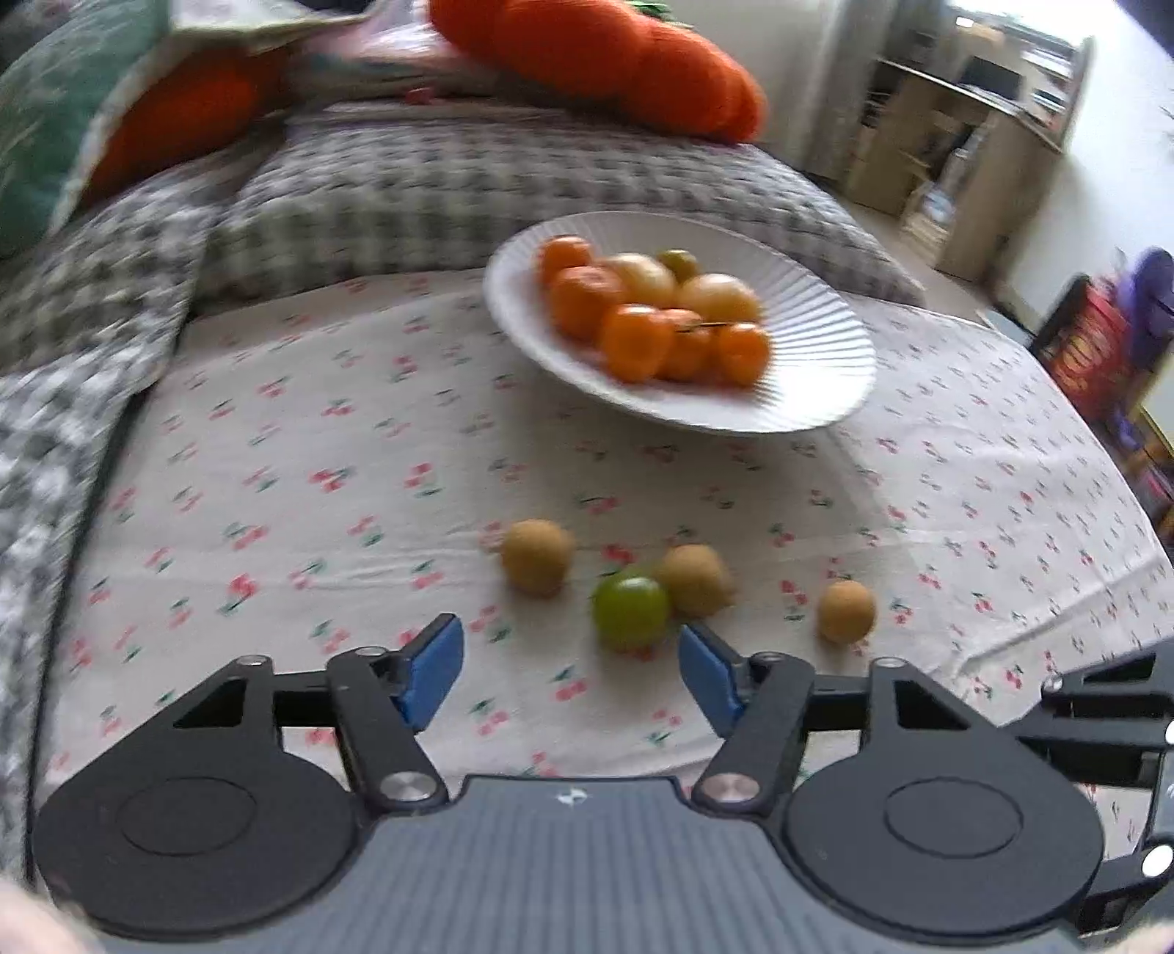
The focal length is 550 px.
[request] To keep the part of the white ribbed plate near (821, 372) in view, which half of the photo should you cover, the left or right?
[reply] left
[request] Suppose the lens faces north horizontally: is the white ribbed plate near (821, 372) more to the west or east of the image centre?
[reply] east
